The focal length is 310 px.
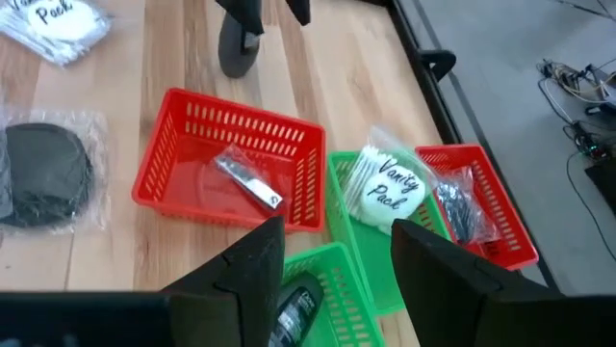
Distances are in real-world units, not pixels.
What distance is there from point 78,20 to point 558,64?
3924 millimetres

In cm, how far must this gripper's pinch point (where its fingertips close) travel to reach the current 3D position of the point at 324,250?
15.8

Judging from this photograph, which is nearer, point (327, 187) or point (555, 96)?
point (327, 187)

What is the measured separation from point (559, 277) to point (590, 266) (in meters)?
0.326

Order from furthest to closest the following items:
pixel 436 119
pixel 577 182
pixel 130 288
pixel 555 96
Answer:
pixel 555 96, pixel 577 182, pixel 436 119, pixel 130 288

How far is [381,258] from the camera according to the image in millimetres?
340

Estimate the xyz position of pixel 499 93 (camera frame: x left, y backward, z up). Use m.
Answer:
(-1.469, -2.398, 0.628)

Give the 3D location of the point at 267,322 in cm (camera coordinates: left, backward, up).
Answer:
(1.1, -8.2, -3.9)

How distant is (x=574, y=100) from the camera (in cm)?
277.6

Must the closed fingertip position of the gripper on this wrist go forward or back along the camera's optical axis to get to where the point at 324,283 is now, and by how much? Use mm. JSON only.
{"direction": "forward", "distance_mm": 179}

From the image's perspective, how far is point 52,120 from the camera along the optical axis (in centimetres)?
28.2

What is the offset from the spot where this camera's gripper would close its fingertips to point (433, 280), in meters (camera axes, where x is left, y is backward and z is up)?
(-0.020, 0.033, -0.007)

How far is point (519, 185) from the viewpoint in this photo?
198.5 centimetres

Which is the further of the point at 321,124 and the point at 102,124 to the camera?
the point at 321,124

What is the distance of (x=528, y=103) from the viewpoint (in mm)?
2499

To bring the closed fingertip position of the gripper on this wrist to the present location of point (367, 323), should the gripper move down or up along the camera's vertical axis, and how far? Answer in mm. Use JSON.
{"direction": "down", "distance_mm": 101}

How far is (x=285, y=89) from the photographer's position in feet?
1.320

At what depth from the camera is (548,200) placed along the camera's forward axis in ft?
6.654

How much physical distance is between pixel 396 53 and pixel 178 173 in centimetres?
40.9

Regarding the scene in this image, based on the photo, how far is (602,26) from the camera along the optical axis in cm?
392.5

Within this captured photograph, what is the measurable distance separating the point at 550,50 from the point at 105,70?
13.137ft

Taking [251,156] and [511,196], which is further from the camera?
[511,196]

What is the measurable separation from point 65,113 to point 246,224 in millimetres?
201

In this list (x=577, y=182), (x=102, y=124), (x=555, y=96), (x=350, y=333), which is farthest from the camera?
(x=555, y=96)

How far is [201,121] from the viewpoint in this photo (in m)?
0.305

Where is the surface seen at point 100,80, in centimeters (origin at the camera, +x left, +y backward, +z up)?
(21.3, -31.7, 9.7)

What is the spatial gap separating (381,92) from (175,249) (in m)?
0.354
